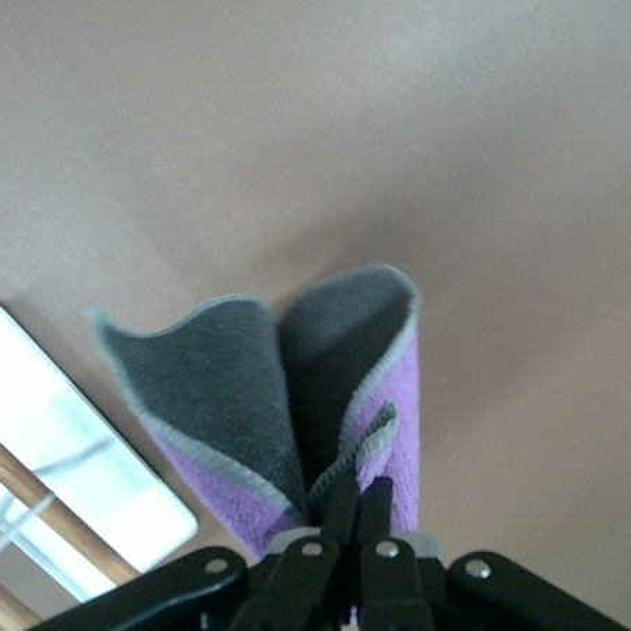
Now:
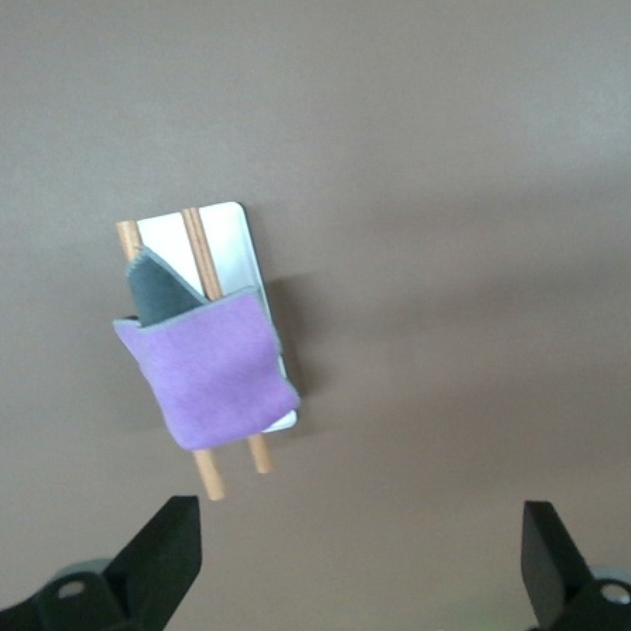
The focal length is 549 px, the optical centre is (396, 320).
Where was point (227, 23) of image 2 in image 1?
out of view
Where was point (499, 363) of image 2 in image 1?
hidden
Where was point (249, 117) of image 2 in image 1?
out of view
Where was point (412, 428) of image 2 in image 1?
hidden
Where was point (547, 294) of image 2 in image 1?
[426, 255]
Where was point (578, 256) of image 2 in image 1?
[443, 198]
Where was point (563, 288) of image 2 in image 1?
[443, 241]
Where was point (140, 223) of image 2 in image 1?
out of view
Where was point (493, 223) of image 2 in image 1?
[331, 199]
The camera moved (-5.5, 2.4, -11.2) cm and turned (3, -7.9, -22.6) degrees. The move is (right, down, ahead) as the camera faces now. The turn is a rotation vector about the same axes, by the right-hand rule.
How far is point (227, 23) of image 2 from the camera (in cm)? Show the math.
Same point in image 1: out of view, so can't triangulate
Depth ≈ 50.0 cm
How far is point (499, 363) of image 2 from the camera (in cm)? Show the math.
Same point in image 1: hidden, so can't triangulate
Depth ≈ 60.6 cm
